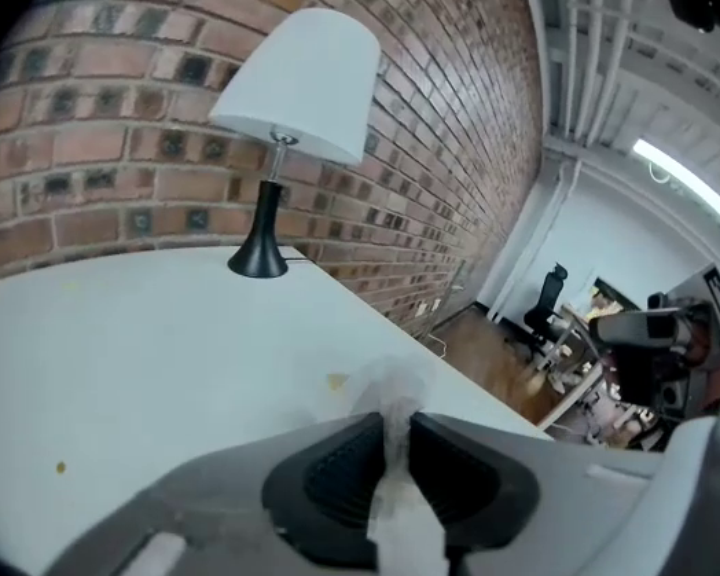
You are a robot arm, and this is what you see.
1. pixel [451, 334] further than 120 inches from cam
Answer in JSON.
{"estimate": false}
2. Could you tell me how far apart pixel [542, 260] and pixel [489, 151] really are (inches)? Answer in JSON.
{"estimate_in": 82.2}
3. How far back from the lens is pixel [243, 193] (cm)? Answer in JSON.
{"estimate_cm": 36.0}
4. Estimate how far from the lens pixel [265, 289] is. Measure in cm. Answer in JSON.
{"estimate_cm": 28.4}
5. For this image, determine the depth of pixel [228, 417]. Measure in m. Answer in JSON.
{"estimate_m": 0.120}
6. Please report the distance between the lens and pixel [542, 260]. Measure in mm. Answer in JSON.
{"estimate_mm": 2104}
